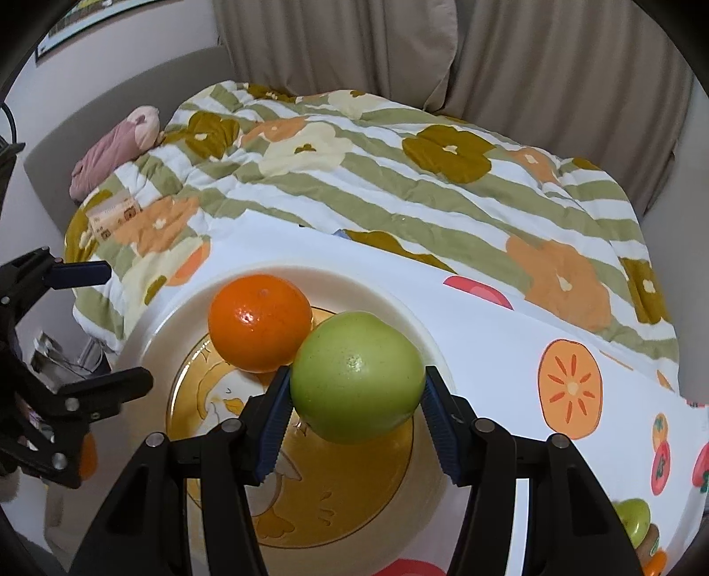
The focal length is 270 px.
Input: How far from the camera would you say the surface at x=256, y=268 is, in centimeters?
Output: The camera is 17.2 centimeters from the surface at x=256, y=268.
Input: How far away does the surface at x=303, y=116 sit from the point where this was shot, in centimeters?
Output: Approximately 74.7 centimeters.
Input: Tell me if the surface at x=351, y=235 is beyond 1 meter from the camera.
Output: No.
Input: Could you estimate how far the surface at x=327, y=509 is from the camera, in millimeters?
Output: Somewhere near 118 millimeters.
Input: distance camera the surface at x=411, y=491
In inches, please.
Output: Close to 4.6 inches.
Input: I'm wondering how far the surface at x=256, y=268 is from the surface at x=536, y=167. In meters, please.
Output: About 0.894 meters.
